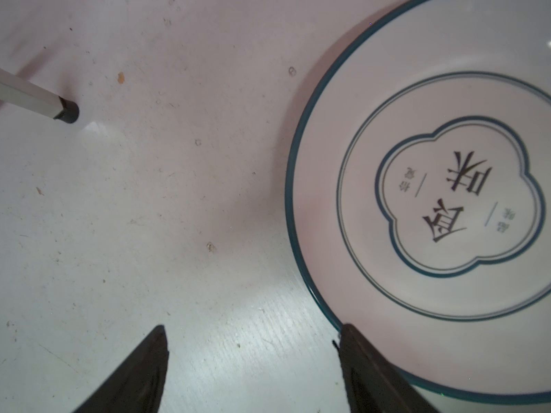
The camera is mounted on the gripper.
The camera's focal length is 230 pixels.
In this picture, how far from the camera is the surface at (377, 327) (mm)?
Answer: 145 millimeters or so.
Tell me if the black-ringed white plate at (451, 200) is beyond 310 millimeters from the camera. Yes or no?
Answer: no
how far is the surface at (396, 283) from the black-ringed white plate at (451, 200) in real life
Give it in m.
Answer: About 0.056 meters.
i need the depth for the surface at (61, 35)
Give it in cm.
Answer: Its depth is about 16.2 centimeters.
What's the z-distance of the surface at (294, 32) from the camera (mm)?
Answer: The camera is 153 millimeters from the surface at (294, 32).
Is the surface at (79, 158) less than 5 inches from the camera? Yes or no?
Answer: no
